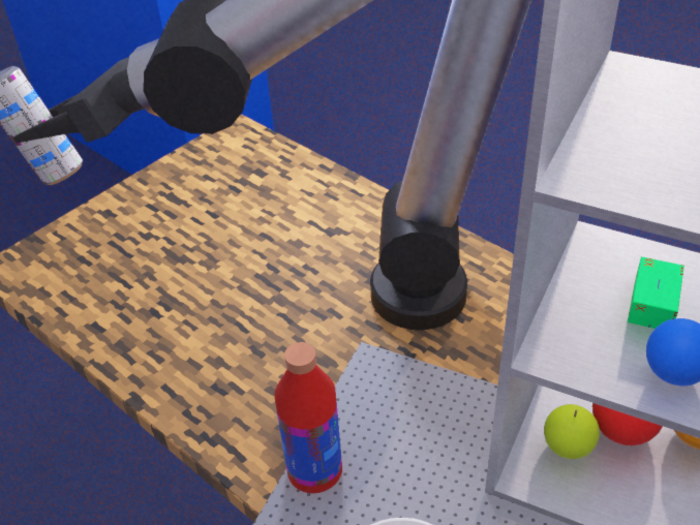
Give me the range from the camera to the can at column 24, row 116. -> 97.1 centimeters
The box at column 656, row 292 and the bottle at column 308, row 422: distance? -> 36.0 centimeters
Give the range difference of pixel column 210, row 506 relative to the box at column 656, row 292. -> 106.0 centimeters
